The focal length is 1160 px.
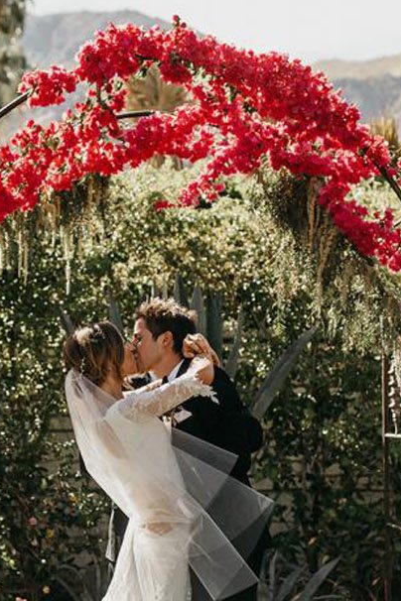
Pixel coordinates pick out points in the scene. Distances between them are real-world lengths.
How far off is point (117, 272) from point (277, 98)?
2684 millimetres

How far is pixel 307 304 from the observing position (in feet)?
26.1

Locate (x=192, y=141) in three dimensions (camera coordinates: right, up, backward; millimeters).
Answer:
(-49, 887, -6517)

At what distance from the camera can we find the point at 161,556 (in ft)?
15.8

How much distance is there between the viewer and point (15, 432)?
7.71 metres

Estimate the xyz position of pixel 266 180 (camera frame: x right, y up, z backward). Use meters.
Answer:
(0.34, 0.62, -6.10)

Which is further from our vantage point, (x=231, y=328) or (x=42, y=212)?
(x=231, y=328)

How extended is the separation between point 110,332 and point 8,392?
9.96 ft

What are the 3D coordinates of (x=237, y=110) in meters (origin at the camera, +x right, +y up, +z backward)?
(0.19, 0.96, -5.92)

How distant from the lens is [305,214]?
6.03 metres

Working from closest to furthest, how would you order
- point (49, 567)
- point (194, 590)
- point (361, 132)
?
1. point (194, 590)
2. point (361, 132)
3. point (49, 567)

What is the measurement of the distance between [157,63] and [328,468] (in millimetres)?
3513

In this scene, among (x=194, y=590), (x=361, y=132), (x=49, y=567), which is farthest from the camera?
(x=49, y=567)

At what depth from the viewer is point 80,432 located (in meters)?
4.88

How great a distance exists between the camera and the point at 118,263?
809cm

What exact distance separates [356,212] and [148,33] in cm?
138

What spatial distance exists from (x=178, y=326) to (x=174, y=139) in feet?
5.38

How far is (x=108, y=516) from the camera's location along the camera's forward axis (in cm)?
760

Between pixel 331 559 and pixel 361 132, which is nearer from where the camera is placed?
pixel 361 132

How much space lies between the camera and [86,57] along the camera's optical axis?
5614mm

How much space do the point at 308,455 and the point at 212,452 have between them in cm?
313

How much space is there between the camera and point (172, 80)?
224 inches
